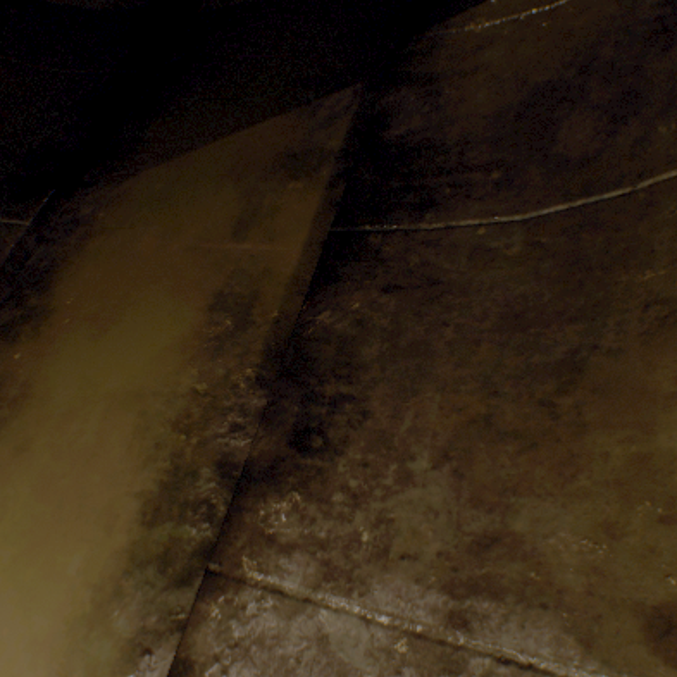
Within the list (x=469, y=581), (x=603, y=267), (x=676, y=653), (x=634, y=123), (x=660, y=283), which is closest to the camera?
(x=676, y=653)

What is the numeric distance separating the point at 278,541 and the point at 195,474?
0.47 m

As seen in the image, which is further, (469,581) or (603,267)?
(603,267)

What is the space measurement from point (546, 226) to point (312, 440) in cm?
98

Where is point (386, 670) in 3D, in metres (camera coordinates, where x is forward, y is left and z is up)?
(1.27, -0.10, -0.74)

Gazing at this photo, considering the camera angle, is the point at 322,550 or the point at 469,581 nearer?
the point at 469,581

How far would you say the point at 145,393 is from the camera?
2.10 metres

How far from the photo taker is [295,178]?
2.55m

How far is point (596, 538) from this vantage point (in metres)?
1.19

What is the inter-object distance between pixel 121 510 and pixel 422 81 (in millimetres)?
2151

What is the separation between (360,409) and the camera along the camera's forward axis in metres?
1.67

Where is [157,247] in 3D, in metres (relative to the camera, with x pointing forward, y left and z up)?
(2.54, 0.85, 0.43)

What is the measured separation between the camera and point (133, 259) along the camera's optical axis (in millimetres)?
2541

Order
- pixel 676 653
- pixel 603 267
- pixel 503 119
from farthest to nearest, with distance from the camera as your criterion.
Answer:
pixel 503 119 > pixel 603 267 > pixel 676 653

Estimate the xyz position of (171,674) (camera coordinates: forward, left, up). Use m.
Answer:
(1.43, 0.43, -0.86)

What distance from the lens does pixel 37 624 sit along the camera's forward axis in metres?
1.72

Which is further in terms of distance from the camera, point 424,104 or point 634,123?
point 424,104

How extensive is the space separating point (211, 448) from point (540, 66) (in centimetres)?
195

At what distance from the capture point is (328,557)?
4.80 ft

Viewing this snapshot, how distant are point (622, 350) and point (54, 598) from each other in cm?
183

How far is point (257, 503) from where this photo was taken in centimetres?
161

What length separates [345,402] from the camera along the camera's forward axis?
170 centimetres

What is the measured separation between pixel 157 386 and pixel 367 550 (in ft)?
3.54
